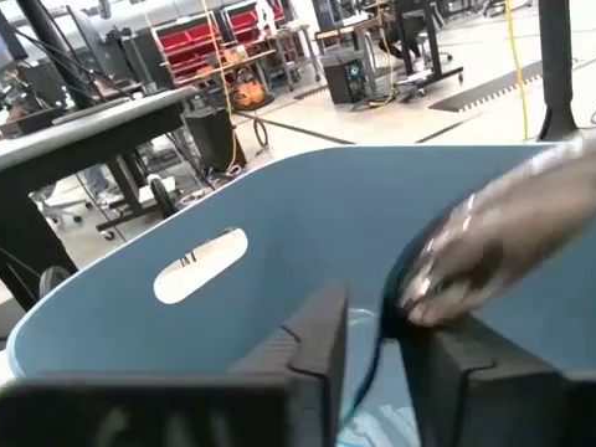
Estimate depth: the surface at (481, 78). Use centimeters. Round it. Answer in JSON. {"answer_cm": 355}
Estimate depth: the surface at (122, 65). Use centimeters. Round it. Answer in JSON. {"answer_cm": 323}
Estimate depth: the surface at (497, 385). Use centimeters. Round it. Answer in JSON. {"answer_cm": 5}
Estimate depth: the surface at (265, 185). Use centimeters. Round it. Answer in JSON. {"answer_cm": 26}
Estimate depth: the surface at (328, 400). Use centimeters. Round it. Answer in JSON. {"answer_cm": 7}
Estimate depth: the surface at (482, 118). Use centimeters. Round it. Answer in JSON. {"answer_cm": 280}
